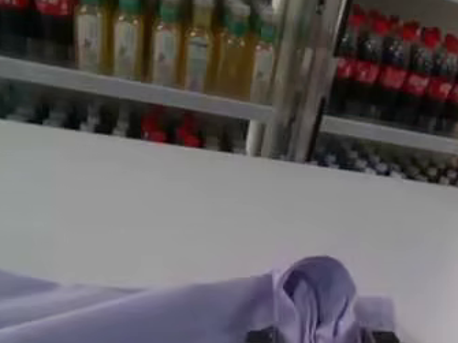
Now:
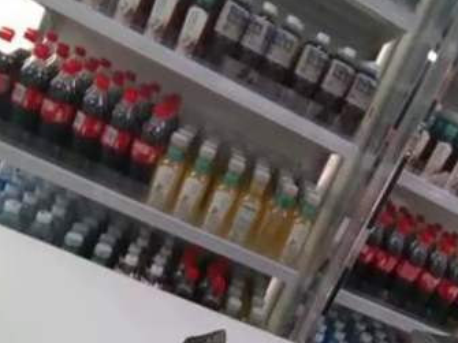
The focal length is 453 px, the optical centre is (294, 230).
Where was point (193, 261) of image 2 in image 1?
[156, 126]
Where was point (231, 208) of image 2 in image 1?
[180, 50]
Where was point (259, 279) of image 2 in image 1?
[234, 131]
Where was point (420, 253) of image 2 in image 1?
[402, 54]
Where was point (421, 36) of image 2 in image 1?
out of view
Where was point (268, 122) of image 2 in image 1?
out of view
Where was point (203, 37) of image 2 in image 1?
out of view
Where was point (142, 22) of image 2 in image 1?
out of view
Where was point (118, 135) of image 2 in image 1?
out of view
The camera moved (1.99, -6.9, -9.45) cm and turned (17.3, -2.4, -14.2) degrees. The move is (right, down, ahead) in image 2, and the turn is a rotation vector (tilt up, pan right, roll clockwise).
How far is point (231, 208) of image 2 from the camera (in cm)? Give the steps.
Match in image 1: (180, 50)
Lens distortion: small
Corrected for the turn = (180, 50) rotated by (-17.3, 2.4, 14.2) degrees = (235, 177)
Shift in y = 177 − 208 = -31 px
Pixels from centre = 177 − 230 = -53 px
Depth = (focal length × move down − pixels from centre × move ahead) ÷ shift = (453 × (-6.9) − (-53) × (-9.45)) ÷ (-31) = (-3125.7 − 500.85) ÷ (-31) = -3626.55 ÷ (-31) = 117.0 cm
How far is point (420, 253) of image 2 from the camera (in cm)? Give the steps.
Match in image 1: (402, 54)
Lens distortion: small
Corrected for the turn = (402, 54) rotated by (-17.3, 2.4, 14.2) degrees = (437, 228)
Shift in y = 228 − 253 = -25 px
Pixels from centre = 228 − 230 = -2 px
Depth = (focal length × move down − pixels from centre × move ahead) ÷ shift = (453 × (-6.9) − (-2) × (-9.45)) ÷ (-25) = (-3125.7 − 18.9) ÷ (-25) = -3144.6 ÷ (-25) = 125.8 cm
